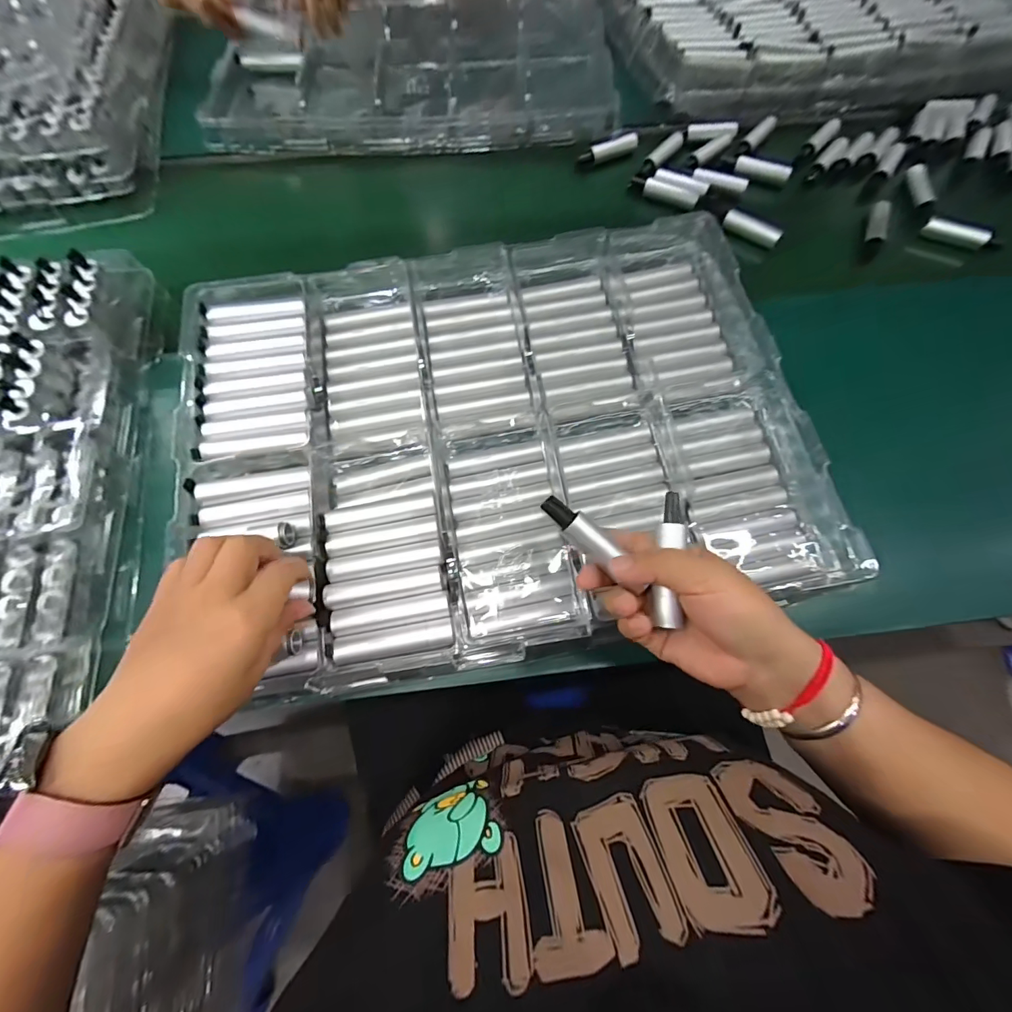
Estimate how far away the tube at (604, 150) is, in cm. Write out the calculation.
Opposite edges: (577, 161), (638, 139)
Real size ≈ 8.3 cm
Size in pixels = √((638 - 577)² + (161 - 139)²) = 65 px
Focal length ≈ 430 px
Distance = focal length × real size / size in pixels = 430 × 8.3 / 65 = 54.9 cm
